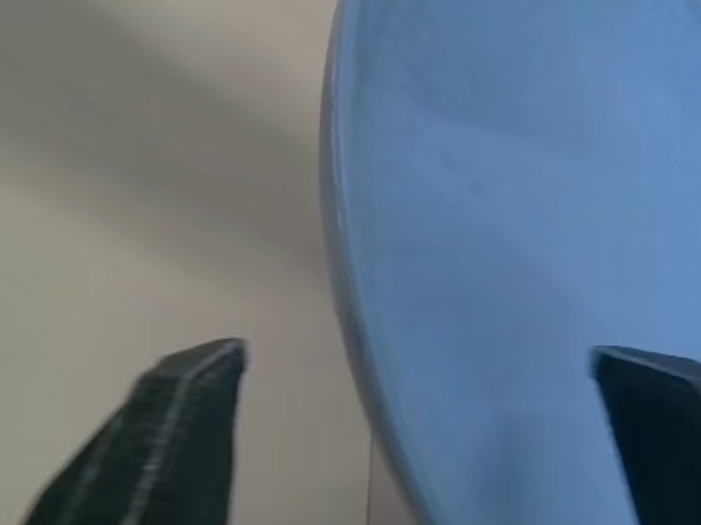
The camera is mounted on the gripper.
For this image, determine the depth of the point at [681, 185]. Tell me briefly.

17.5 cm, roughly.

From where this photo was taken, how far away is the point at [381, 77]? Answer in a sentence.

The point at [381, 77] sits about 11.9 cm away.

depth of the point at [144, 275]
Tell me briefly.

Roughly 20.9 cm.

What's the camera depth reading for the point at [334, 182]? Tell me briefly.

Estimated at 9.1 cm.

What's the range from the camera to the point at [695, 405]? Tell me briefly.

7.7 cm.

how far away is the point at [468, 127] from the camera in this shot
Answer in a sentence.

Its depth is about 13.2 cm.

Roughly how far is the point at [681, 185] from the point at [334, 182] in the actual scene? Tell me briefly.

Estimated: 12.2 cm.

